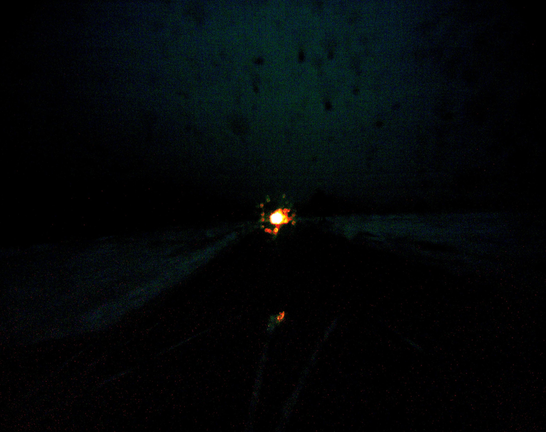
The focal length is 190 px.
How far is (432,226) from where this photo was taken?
19.2m

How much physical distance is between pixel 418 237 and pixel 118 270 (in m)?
17.2

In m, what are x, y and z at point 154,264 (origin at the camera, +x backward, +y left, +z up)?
(-9.34, 5.83, -2.27)

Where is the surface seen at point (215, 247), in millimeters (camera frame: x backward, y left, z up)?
(-12569, 3839, -1900)

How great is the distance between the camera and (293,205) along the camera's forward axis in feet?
202

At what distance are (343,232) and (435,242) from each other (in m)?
9.69

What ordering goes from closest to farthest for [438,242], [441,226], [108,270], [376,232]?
[108,270]
[438,242]
[376,232]
[441,226]

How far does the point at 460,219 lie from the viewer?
24115mm

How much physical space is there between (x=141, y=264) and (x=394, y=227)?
2208cm

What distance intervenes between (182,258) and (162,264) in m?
1.11

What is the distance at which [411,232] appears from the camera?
15641 millimetres

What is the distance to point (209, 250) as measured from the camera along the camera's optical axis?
466 inches

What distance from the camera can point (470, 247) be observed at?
861 centimetres

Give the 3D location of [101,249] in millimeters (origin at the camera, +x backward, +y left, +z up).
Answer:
(-17782, 16043, -2877)

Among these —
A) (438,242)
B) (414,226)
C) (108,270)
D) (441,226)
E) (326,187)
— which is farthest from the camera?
(326,187)

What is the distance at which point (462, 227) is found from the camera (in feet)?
54.2

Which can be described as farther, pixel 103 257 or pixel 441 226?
pixel 441 226

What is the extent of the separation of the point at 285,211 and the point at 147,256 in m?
51.7

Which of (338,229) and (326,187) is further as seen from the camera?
(326,187)

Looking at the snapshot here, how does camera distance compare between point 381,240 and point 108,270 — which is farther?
point 381,240

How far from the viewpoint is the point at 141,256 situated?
1204 centimetres

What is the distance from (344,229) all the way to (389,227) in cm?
455

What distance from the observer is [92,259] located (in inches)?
485
